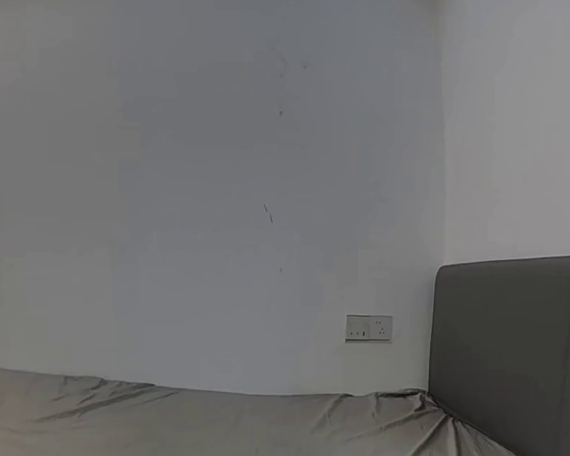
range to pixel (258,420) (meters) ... 1.07
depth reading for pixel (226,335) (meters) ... 1.38
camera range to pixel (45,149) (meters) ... 1.41
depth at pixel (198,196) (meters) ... 1.44
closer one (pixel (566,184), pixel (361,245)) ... pixel (566,184)
